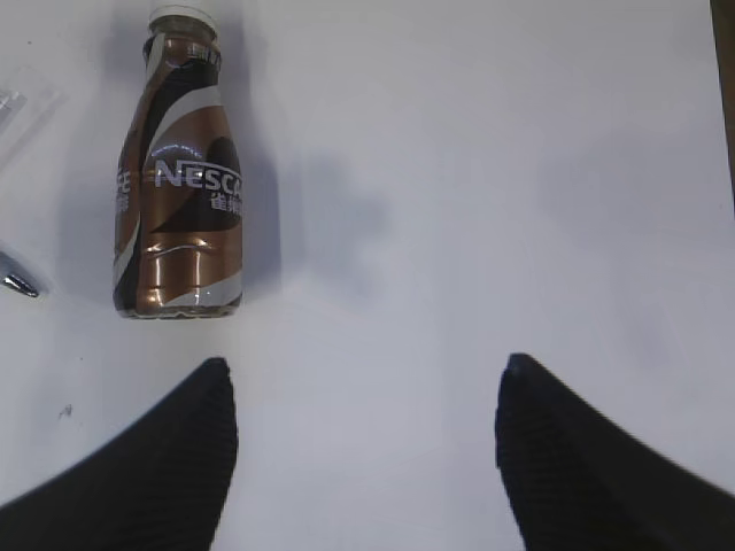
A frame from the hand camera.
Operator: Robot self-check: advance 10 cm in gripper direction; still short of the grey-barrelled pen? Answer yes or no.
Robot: Yes.
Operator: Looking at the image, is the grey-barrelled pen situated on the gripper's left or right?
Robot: Left.
